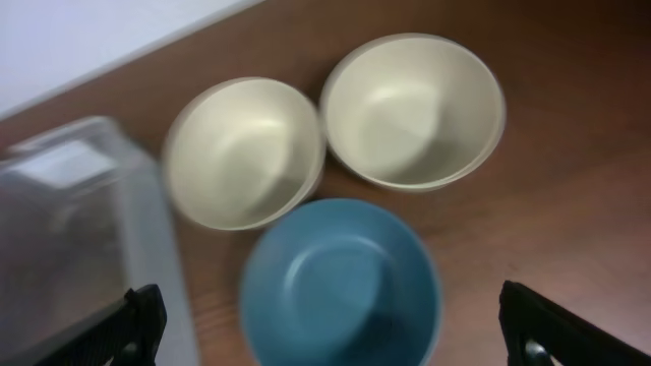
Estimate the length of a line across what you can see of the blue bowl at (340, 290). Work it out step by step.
Actual span ≈ 16.6 cm
Opposite edges: (242, 282), (437, 282)
Span in the image = 437 − 242 = 195 px
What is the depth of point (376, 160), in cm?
37.4
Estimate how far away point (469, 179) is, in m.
0.35
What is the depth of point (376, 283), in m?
0.33
